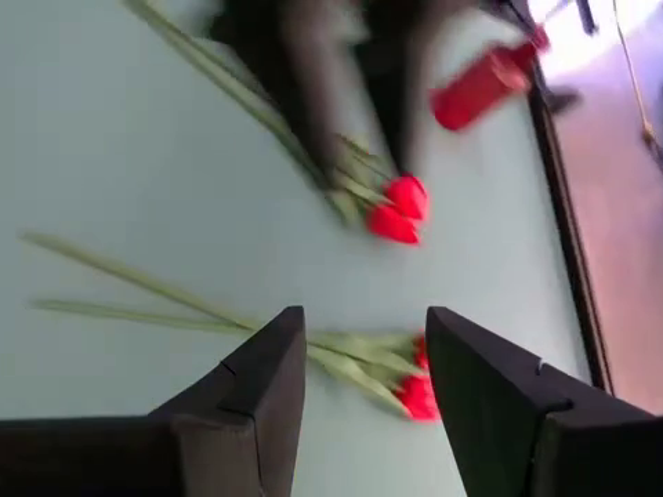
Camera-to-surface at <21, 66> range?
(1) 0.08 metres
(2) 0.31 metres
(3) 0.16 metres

2

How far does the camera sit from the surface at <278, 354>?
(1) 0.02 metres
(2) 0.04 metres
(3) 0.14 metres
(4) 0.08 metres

4

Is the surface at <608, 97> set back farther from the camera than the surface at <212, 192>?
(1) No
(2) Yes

2

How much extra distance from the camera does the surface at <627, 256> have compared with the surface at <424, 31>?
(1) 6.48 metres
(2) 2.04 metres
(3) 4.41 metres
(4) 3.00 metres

2

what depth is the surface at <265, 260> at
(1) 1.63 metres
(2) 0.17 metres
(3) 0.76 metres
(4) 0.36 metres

4

